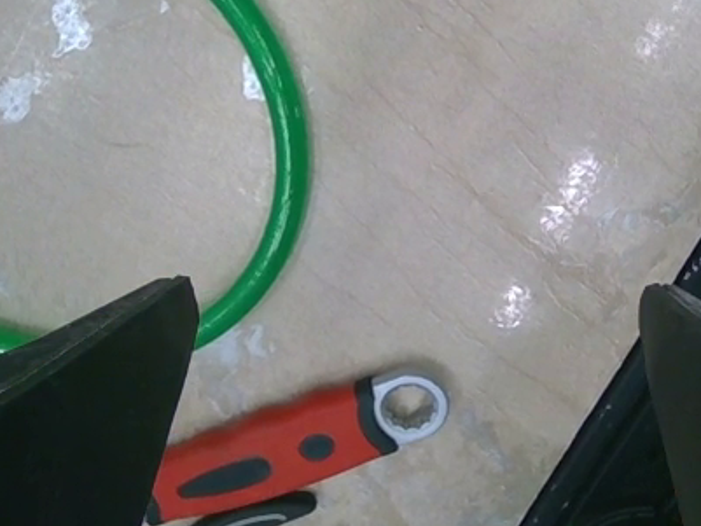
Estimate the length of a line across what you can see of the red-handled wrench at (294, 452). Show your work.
Physical size ≈ 3.5 cm
Endpoints: (279, 405), (306, 485)
Apparent size = √((306 - 279)² + (485 - 405)²) = 84 px
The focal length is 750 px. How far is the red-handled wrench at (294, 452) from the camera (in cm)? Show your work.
Depth = focal length × physical size / apparent size = 750 × 3.5 / 84 = 31.2 cm
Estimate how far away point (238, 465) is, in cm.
29.8
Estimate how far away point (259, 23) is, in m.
0.262
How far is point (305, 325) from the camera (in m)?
0.301
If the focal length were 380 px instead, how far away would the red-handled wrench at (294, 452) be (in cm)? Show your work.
Depth = focal length × physical size / apparent size = 380 × 3.5 / 84 = 15.8 cm
